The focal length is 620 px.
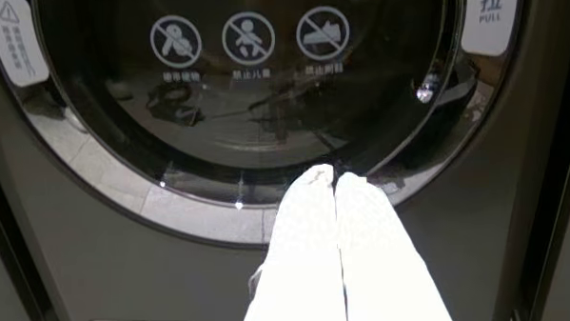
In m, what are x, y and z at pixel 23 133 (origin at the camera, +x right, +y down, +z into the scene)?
(-0.294, -0.029, 0.709)

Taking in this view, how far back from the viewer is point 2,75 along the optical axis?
0.67 metres

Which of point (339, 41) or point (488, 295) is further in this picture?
point (488, 295)

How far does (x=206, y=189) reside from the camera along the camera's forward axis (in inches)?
29.10

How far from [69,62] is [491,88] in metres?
0.44

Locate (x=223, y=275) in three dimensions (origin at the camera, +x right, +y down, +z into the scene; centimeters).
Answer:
(-8.2, 15.1, 81.4)

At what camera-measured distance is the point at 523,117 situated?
2.287 ft

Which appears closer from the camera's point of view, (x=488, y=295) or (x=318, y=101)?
(x=318, y=101)

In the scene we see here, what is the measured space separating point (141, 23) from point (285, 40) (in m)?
0.15

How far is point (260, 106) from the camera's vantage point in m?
0.69

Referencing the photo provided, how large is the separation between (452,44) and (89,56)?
1.209 feet

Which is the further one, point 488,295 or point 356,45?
point 488,295

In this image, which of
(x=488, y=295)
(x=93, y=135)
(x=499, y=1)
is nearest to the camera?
(x=499, y=1)

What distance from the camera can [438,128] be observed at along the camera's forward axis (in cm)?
69.5

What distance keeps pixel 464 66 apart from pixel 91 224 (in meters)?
0.47

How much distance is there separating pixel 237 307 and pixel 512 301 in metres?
0.39

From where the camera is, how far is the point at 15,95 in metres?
0.68

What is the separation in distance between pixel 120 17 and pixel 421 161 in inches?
13.96

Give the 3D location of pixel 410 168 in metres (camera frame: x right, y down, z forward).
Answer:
(0.142, 0.010, 0.719)

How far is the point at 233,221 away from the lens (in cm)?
75.2

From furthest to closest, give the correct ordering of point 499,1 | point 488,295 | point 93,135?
1. point 488,295
2. point 93,135
3. point 499,1

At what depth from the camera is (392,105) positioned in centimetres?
68.9

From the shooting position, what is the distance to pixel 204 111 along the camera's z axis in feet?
2.29
